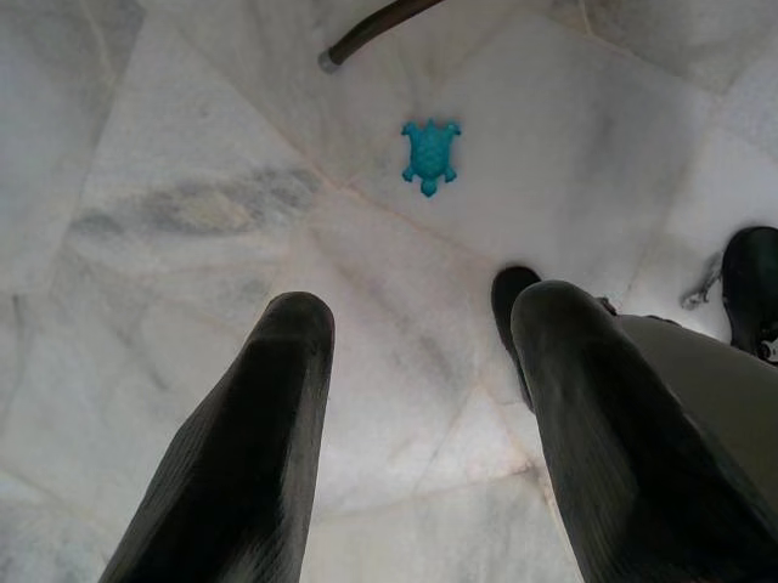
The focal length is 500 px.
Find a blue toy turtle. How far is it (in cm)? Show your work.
Pixel: (428, 154)
Edges: (431, 119), (431, 196)
Apparent span = 196 - 119 = 77 px
Real span: about 9.2 cm
Distance from the camera = focal length * real span / apparent span = 500 * 9.2 / 77 = 59.7 cm
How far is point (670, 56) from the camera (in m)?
0.573
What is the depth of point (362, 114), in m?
0.622
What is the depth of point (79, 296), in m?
0.723
